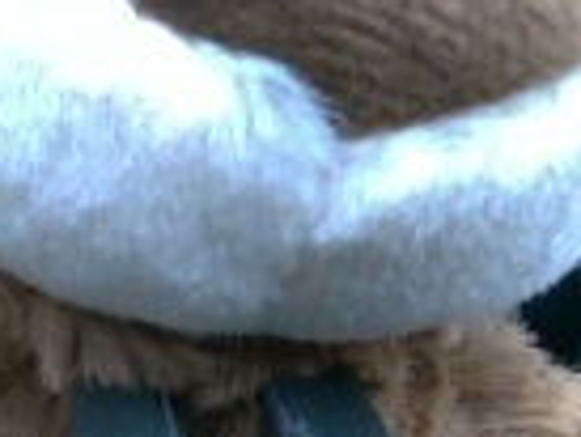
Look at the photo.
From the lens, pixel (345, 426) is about nine centimetres away.
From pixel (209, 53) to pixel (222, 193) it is one centimetre.
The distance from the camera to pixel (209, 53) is eight centimetres.
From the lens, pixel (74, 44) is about eight centimetres away.
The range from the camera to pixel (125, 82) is eight centimetres.
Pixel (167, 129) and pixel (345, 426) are three centimetres apart.
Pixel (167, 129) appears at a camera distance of eight centimetres.
